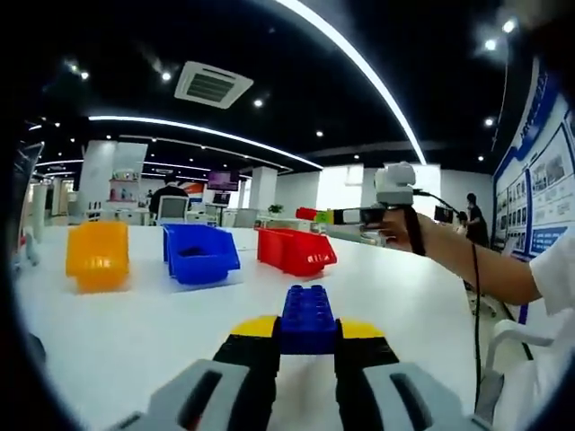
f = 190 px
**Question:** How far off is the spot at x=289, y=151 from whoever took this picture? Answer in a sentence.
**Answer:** As far as I can tell, the spot at x=289, y=151 is 4.85 metres from the camera.

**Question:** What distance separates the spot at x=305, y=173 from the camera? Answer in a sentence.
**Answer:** The spot at x=305, y=173 is at a depth of 5.78 metres.

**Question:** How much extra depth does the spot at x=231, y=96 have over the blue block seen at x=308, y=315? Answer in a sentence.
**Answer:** How much farther the spot at x=231, y=96 is than the blue block seen at x=308, y=315 from the camera: 1.88 metres.

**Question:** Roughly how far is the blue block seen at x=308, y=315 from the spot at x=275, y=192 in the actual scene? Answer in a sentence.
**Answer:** The distance separating the blue block seen at x=308, y=315 and the spot at x=275, y=192 is roughly 6.07 metres.

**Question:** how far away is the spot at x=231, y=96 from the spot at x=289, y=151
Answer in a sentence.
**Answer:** Measured point to point, the spot at x=289, y=151 and the spot at x=231, y=96 are 2.95 metres apart.

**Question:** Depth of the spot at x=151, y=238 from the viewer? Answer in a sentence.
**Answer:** The camera is separated from the spot at x=151, y=238 by 0.50 metres.

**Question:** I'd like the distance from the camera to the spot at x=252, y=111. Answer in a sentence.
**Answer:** The range from the camera to the spot at x=252, y=111 is 2.96 metres.

